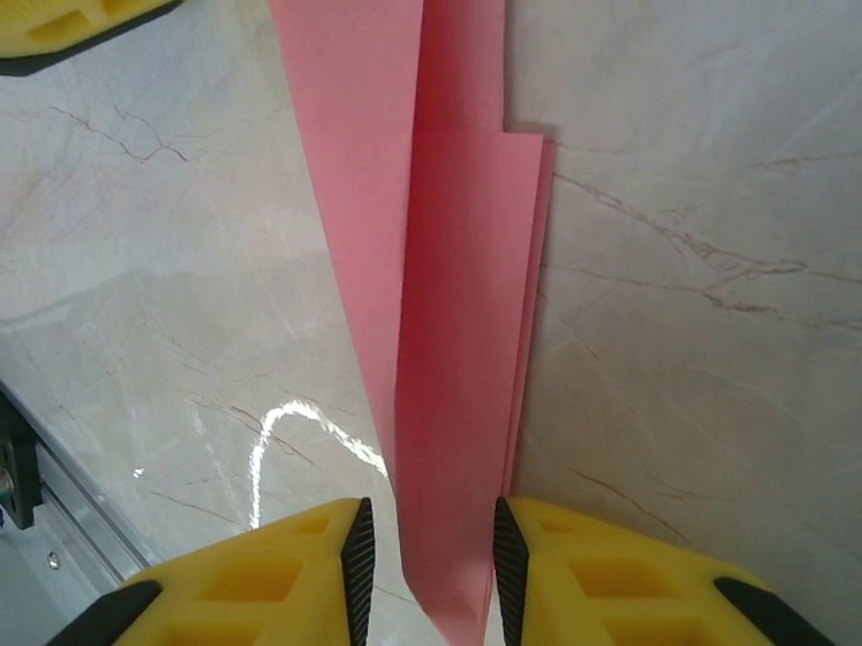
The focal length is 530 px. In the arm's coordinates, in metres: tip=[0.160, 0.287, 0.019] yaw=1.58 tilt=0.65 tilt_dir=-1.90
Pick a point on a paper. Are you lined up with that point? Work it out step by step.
Paper: at (433, 198)
Going straight down, the gripper lands at: (460, 500)
Error right in the picture: about -0.004 m
Error up in the picture: about 0.055 m
Picture right, in the arm's axes = (cos(yaw), sin(yaw)) = (cos(1.58), sin(1.58)) = (-0.009, 1.000)
Picture up, in the arm's axes = (-sin(yaw), cos(yaw)) = (-1.000, -0.009)
Move = error right * picture right + error up * picture up = -0.004 * (-0.009, 1.000) + 0.055 * (-1.000, -0.009) = (-0.055, -0.004) m
New position = tip + move = (0.160, 0.287) + (-0.055, -0.004) = (0.105, 0.283) m
Length of the move = sqrt((-0.055)^2 + (-0.004)^2) = 0.055 m
Lined up (within 0.02 m)? 0.055 >= 0.02, so no
